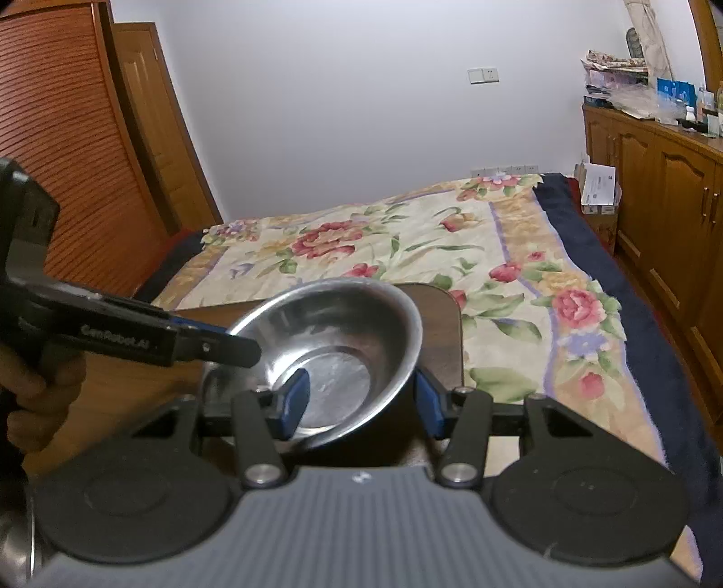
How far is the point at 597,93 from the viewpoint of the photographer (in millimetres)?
1214

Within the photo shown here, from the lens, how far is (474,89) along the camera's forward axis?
1.571 meters

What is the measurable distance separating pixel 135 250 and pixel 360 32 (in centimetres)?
164.7

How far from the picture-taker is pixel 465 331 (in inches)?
23.95

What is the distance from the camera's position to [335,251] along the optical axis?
1.023 metres

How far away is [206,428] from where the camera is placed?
80 mm

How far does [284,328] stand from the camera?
208 millimetres

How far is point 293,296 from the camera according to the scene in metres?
0.207

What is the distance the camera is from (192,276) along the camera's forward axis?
43.94 inches

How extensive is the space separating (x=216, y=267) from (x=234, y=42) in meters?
1.611

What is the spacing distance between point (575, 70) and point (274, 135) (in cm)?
194.4

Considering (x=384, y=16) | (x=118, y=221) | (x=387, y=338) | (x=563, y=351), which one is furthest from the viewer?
(x=384, y=16)

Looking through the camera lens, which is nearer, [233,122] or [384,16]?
[384,16]

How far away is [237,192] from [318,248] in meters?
1.551

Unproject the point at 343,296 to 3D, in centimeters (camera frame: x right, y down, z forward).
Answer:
(-1.3, 0.0, 19.7)

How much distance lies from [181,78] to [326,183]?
1.394 metres

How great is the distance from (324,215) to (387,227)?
377 millimetres

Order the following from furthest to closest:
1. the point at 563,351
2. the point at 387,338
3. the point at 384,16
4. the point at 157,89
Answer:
the point at 157,89 → the point at 384,16 → the point at 563,351 → the point at 387,338

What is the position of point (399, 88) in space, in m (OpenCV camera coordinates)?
(0.199, -1.203, 1.657)

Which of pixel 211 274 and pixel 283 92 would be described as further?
pixel 283 92

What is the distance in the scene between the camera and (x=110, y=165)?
0.952 m

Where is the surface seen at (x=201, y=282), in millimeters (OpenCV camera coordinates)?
(-577, -51, 1078)

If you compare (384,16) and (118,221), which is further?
(384,16)
